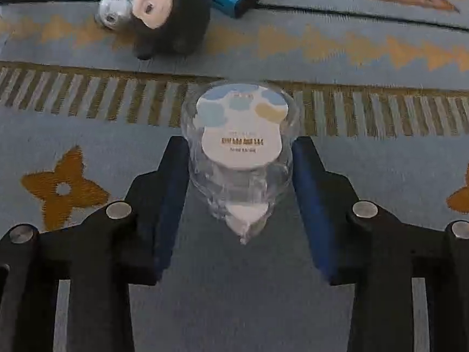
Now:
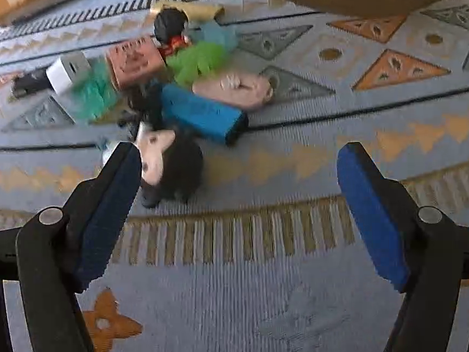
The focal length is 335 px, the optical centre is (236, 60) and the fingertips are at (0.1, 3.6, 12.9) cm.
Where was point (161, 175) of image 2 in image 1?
[167, 17]
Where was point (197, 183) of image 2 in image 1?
[199, 43]
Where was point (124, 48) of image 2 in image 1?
out of view
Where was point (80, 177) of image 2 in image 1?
[69, 28]
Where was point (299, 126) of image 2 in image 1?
[310, 14]
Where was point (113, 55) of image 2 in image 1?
out of view
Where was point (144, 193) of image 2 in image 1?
[139, 43]
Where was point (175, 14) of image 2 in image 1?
out of view
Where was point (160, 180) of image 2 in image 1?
[165, 23]
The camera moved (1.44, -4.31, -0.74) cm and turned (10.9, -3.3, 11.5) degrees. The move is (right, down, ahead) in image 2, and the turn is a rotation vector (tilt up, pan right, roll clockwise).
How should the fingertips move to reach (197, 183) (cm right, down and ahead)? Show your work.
In image 1: (199, 43)
Lens distortion: too large to triangulate
Estimated depth ≈ 18.2 cm
Right of the camera ≈ -2.2 cm
Down from the camera ≈ 7.0 cm
Offset = (right, down, depth) − fingertips = (-2.2, 7.0, 18.2) − (0.1, 3.6, 12.9) = (-2.3, 3.4, 5.3) cm
Between the fingers? no
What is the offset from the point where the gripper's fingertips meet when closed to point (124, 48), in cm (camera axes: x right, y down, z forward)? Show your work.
In image 1: out of view, so can't triangulate
Estimated depth ≈ 27.9 cm
Right of the camera ≈ -9.7 cm
Down from the camera ≈ -1.1 cm
Offset = (right, down, depth) − fingertips = (-9.7, -1.1, 27.9) − (0.1, 3.6, 12.9) = (-9.8, -4.7, 15.0) cm
Between the fingers? no
